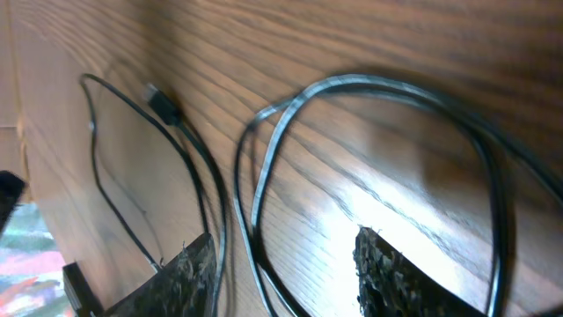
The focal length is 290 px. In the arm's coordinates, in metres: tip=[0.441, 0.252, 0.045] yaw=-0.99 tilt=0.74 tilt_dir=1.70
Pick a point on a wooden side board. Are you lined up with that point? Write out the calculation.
Wooden side board: pixel (378, 168)
Where the gripper would land if it went straight down: (349, 220)
Error right in the picture ≈ 0.013 m
Error up in the picture ≈ 0.026 m
Picture right, in the arm's axes = (cos(yaw), sin(yaw)) = (cos(-0.99), sin(-0.99)) = (0.549, -0.836)
Picture up, in the arm's axes = (-sin(yaw), cos(yaw)) = (0.836, 0.549)
Move = error right × picture right + error up × picture up = 0.013 × (0.549, -0.836) + 0.026 × (0.836, 0.549) = (0.029, 0.003) m
Target = tip + move = (0.441, 0.252) + (0.029, 0.003) = (0.470, 0.255) m
Distance to move = √(0.029² + 0.003²) = 0.029 m
Lined up (within 0.02 m)? 0.029 ≥ 0.02, so no
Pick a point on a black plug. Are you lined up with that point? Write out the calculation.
Black plug: pixel (163, 106)
Where the gripper would land if it went straight down: (349, 220)
Error right in the picture ≈ -0.148 m
Error up in the picture ≈ 0.057 m
Picture right, in the arm's axes = (cos(yaw), sin(yaw)) = (cos(-0.99), sin(-0.99)) = (0.549, -0.836)
Picture up, in the arm's axes = (-sin(yaw), cos(yaw)) = (0.836, 0.549)
Move = error right × picture right + error up × picture up = -0.148 × (0.549, -0.836) + 0.057 × (0.836, 0.549) = (-0.034, 0.155) m
Target = tip + move = (0.441, 0.252) + (-0.034, 0.155) = (0.407, 0.407) m
Distance to move = √((-0.034)² + 0.155²) = 0.159 m
Lined up (within 0.02 m)? 0.159 ≥ 0.02, so no
